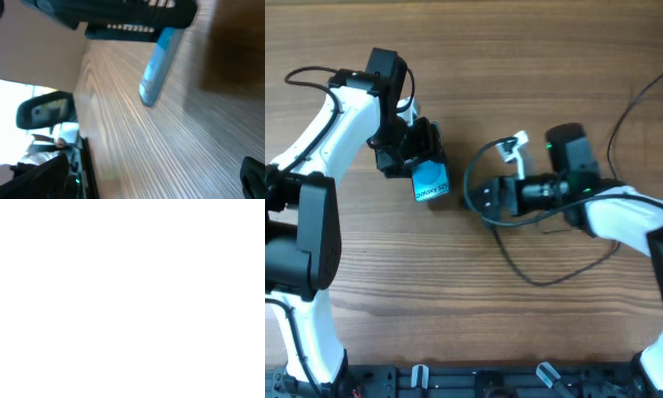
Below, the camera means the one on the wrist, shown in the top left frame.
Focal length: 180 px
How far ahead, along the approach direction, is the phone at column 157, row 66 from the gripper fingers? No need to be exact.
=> about 0.04m
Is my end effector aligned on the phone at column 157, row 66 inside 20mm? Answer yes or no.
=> no
